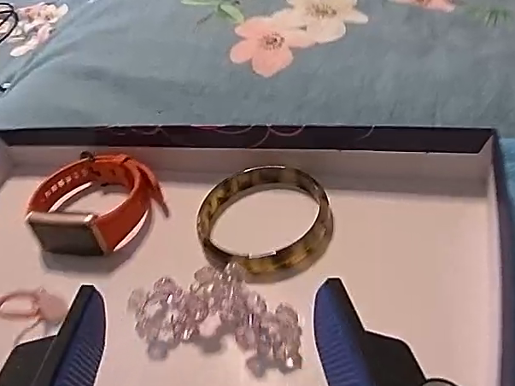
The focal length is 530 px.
Q: In standard image coordinates, is the x value of the orange watch less than half the image width?
A: yes
Q: Would nudging the camera leftward bring the orange watch closer to the middle of the view?
A: yes
